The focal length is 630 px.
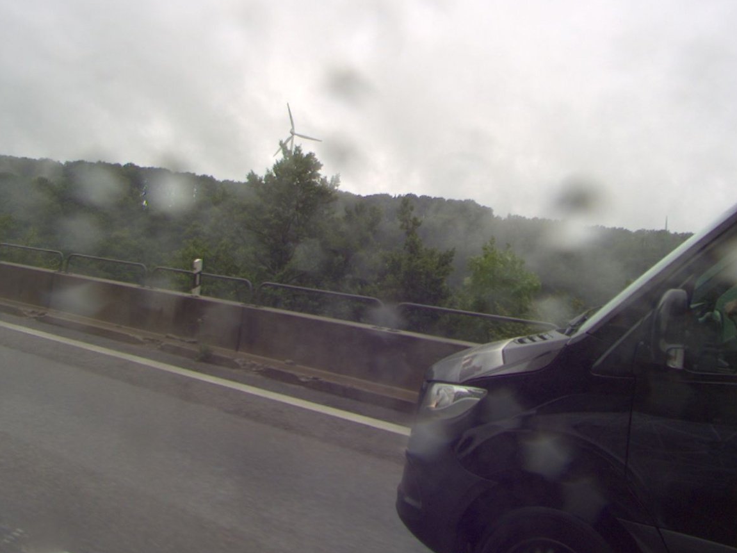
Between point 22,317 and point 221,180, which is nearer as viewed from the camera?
point 22,317

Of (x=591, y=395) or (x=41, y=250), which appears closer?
(x=591, y=395)

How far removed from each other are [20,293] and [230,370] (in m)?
6.66

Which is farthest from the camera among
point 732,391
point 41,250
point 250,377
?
point 41,250

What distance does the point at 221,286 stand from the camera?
18697mm

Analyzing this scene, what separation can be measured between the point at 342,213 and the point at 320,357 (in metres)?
13.8

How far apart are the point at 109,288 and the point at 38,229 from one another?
18.9 metres

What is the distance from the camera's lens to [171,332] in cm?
1070

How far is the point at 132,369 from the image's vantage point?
320 inches

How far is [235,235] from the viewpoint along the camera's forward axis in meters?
21.7

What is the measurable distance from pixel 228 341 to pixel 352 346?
7.77ft

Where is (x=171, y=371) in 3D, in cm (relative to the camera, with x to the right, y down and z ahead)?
(-257, 119, 821)

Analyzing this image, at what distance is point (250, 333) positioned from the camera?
9821mm

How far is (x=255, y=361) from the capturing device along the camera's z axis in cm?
899

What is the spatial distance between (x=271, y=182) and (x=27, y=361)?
15.1 metres

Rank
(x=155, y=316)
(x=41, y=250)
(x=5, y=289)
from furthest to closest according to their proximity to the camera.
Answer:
(x=41, y=250)
(x=5, y=289)
(x=155, y=316)

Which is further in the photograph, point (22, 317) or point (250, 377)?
point (22, 317)

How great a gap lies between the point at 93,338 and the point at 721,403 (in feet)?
31.7

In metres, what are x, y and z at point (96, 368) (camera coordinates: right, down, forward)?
(-3.37, 1.09, 7.78)

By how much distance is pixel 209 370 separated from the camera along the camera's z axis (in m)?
8.98

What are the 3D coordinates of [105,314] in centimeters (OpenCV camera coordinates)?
(-484, 67, 1160)

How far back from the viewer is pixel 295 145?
72.7 ft

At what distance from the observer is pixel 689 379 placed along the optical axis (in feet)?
8.06
